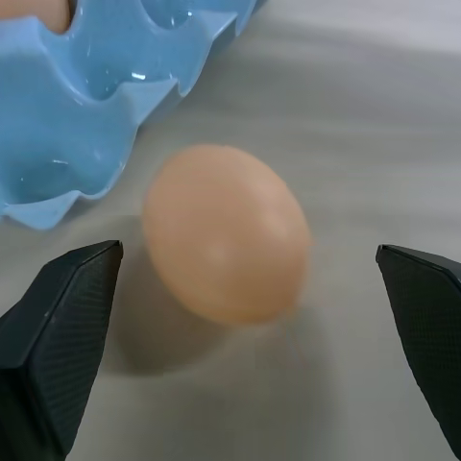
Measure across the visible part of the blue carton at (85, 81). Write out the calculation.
True size ≈ 4.6 cm
Opposite edges: (11, 19), (139, 127)
Apparent size = √((139 - 11)² + (127 - 19)²) = 167 px
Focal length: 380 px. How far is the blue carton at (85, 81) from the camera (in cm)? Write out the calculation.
Depth = focal length · true size / apparent size = 380 · 4.6 / 167 = 10.5 cm
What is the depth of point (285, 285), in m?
0.084
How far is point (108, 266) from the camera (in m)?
0.090
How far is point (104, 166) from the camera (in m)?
0.112
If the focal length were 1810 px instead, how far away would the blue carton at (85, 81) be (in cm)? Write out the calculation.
Depth = focal length · true size / apparent size = 1810 · 4.6 / 167 = 49.9 cm
